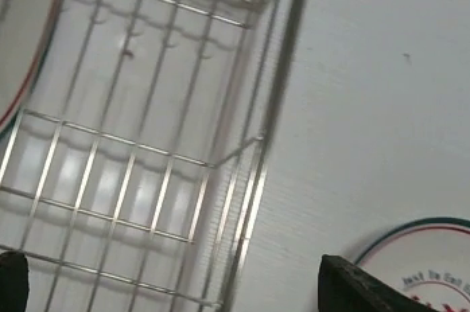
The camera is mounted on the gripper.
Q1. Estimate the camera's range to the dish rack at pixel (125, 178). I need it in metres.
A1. 0.382 m

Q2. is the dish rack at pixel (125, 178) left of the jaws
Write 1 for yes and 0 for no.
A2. 1

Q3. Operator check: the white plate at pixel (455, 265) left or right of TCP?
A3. Right

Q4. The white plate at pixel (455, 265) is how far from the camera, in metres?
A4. 0.418 m

